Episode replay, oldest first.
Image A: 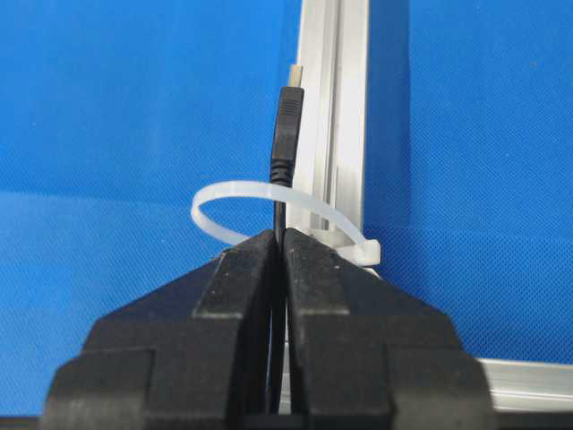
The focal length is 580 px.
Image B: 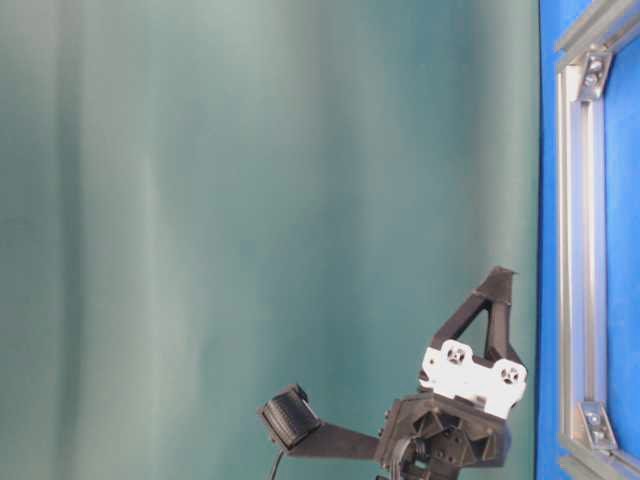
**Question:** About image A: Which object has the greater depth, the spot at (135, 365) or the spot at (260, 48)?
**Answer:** spot at (260, 48)

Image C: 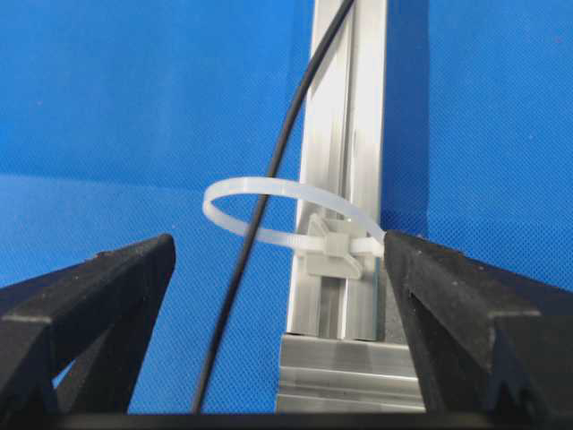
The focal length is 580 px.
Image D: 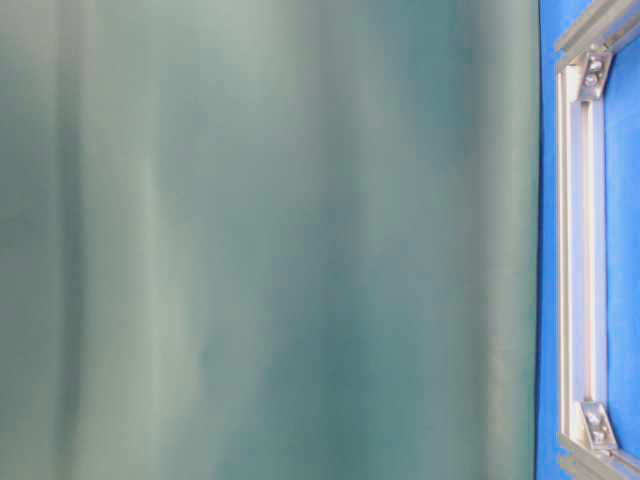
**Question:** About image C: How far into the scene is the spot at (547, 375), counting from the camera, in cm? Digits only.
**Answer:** 7.2

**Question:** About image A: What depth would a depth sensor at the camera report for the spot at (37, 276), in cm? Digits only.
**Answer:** 23.6

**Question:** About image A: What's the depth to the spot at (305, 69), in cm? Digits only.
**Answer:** 24.5

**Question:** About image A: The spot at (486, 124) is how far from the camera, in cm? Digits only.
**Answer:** 26.1

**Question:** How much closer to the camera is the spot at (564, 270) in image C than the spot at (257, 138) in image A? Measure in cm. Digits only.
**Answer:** 3.7

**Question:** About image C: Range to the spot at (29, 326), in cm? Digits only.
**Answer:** 8.3

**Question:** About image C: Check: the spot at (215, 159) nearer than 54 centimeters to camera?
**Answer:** yes

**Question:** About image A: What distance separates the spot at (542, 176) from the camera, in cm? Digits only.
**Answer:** 25.0

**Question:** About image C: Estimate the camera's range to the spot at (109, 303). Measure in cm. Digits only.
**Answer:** 10.7

